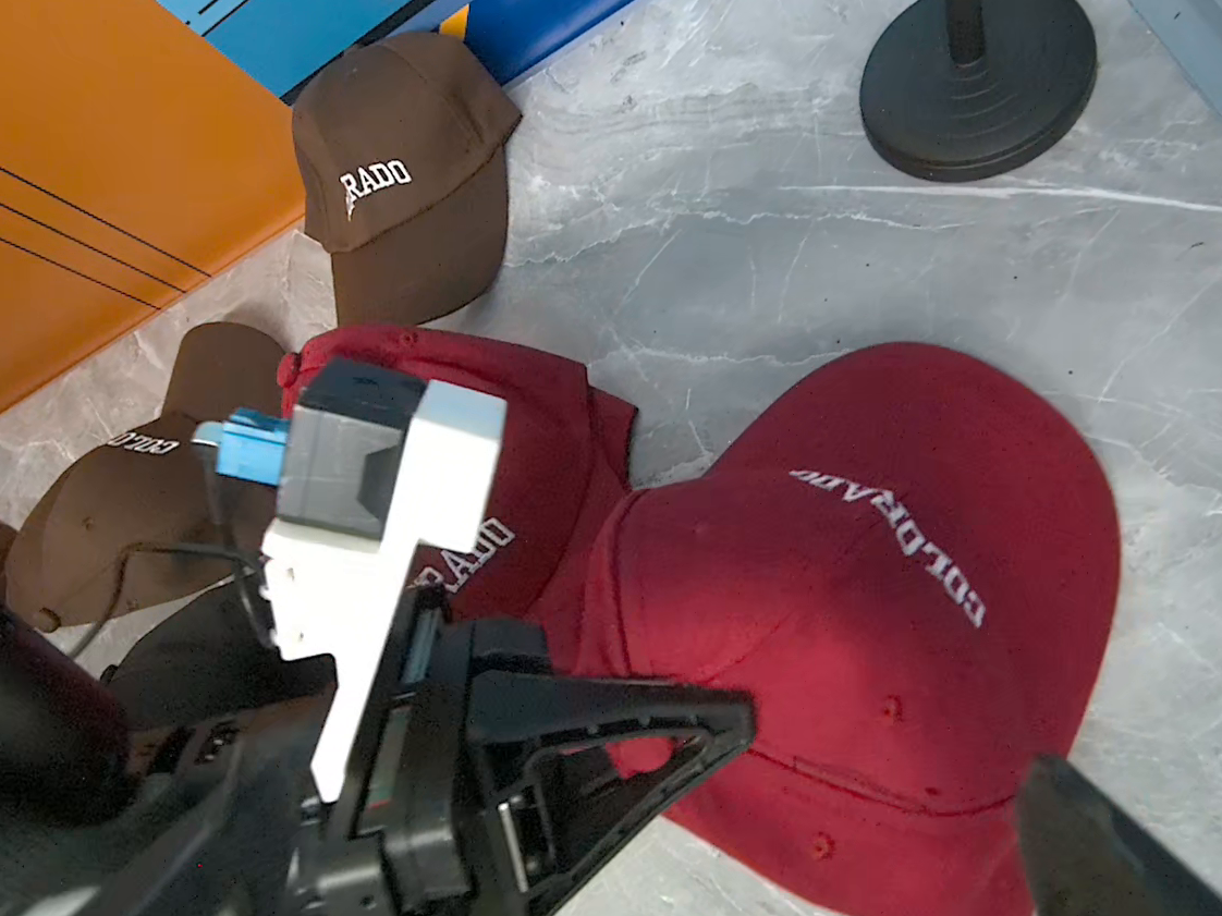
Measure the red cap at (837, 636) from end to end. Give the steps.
Physical size ≈ 21.0 cm
Endpoints: (770, 877), (919, 344)
Size in the image = sqrt((919 - 770)^2 + (877 - 344)^2) = 553 px
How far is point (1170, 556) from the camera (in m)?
0.29
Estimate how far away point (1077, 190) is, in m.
0.35
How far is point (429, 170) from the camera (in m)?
0.51
